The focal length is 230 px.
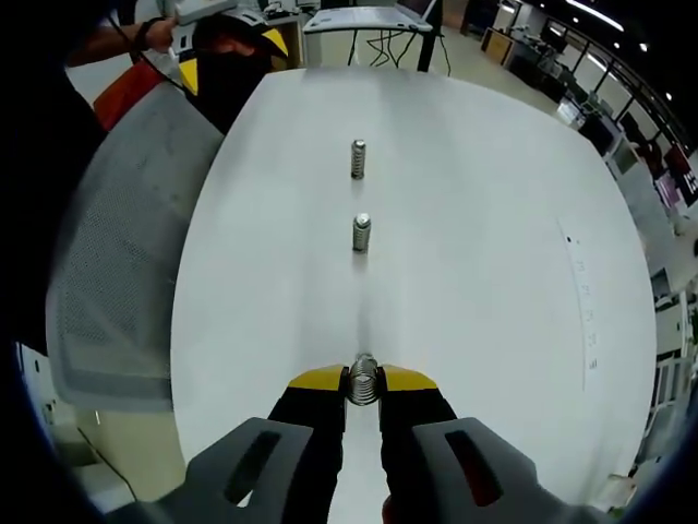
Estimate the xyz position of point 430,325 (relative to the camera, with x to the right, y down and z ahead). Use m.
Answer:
(0.072, 0.059, 0.218)

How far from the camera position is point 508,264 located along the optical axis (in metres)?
0.244

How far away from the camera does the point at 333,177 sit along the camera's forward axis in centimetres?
27.4

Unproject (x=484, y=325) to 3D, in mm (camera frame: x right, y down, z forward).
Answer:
(138, 64, 219)

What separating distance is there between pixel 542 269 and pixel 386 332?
0.778 ft

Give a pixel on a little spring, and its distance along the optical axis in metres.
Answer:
(362, 386), 0.105 metres

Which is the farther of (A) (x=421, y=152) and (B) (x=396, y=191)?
(A) (x=421, y=152)

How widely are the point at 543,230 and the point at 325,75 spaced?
1.743 feet

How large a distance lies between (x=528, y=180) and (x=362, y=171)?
0.295 m

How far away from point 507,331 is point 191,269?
1.242ft

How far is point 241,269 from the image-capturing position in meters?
0.230

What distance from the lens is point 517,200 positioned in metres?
0.282

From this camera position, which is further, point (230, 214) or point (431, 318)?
point (230, 214)

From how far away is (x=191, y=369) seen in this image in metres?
0.188

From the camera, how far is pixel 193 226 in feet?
0.808

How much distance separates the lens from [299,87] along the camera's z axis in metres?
0.363

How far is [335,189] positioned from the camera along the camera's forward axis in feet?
0.879
